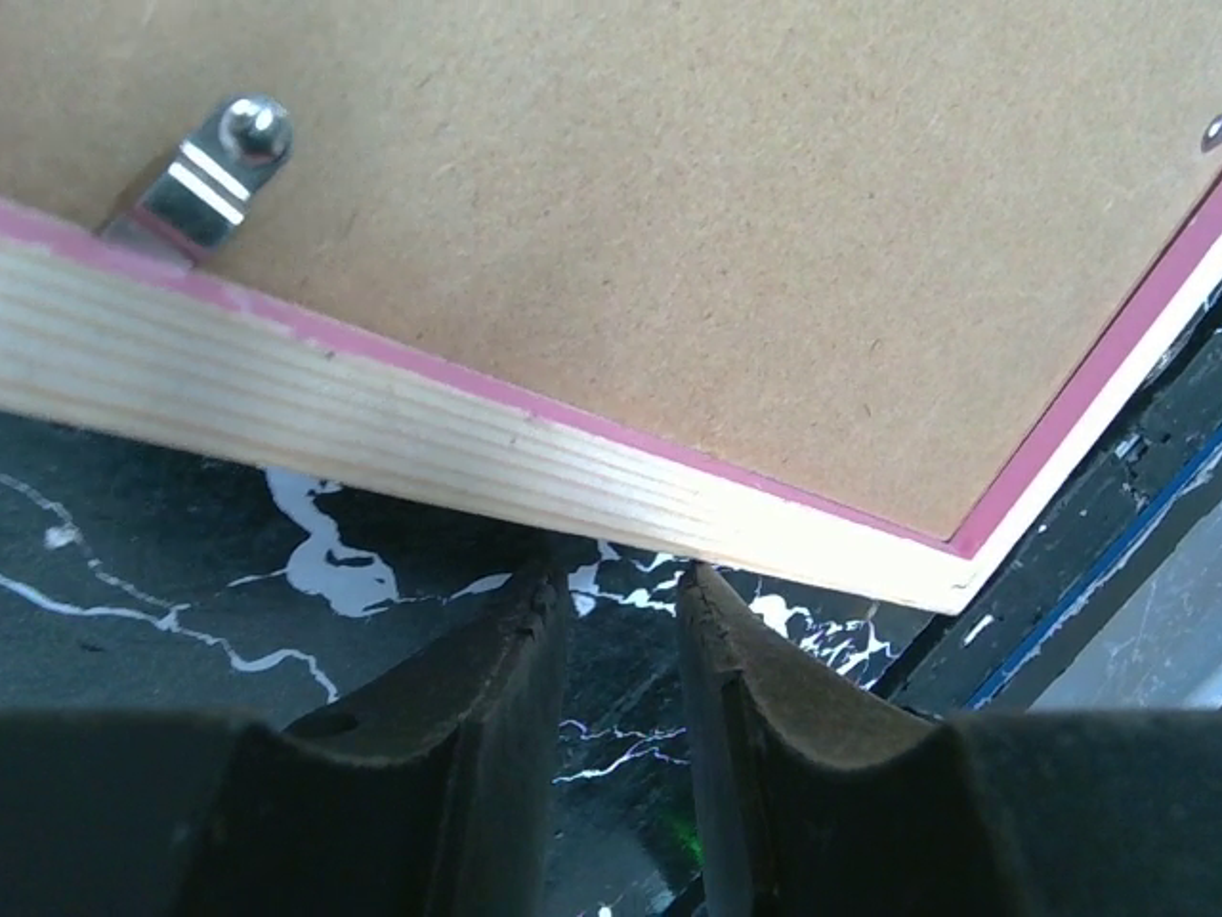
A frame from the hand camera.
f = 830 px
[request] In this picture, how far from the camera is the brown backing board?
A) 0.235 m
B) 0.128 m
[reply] B) 0.128 m
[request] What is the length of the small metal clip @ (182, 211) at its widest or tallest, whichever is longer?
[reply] 0.020 m.
